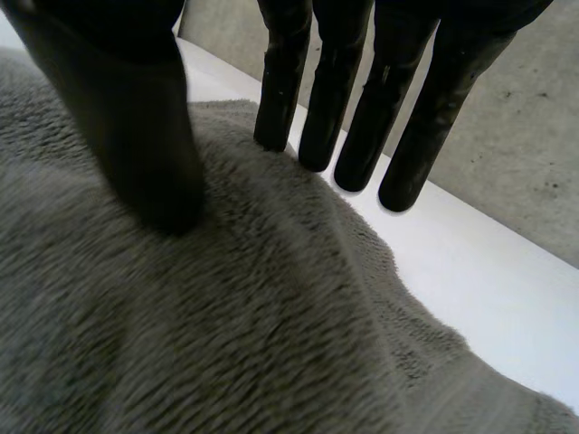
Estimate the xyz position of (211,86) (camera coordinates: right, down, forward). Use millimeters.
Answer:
(-119, -203, 565)

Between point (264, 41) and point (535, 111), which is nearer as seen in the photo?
point (535, 111)

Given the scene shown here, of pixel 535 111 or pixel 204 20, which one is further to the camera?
pixel 204 20

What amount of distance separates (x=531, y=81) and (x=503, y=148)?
8.8cm

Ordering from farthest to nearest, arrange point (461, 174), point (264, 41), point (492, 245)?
point (264, 41) > point (461, 174) > point (492, 245)

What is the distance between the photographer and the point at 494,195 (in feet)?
1.65

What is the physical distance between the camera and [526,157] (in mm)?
472

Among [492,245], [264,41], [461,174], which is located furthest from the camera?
[264,41]

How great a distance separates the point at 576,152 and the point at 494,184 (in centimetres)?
9.8

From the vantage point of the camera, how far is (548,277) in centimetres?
39.9

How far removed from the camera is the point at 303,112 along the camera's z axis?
0.62 meters

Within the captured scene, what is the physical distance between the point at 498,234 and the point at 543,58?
0.749ft

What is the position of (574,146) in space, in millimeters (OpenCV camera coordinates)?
(360, -85, 441)

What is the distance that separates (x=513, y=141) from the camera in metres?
0.48

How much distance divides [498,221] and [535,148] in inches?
4.21

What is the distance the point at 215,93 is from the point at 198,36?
12.89 inches

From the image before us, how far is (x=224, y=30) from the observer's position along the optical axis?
2.417ft

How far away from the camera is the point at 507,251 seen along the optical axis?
0.42 m

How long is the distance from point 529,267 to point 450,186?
0.17 metres

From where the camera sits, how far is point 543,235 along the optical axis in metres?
0.47

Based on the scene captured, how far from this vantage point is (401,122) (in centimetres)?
55.9

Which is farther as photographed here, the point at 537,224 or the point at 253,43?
the point at 253,43

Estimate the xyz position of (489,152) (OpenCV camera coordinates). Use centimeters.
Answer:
(28.5, -8.6, 49.6)
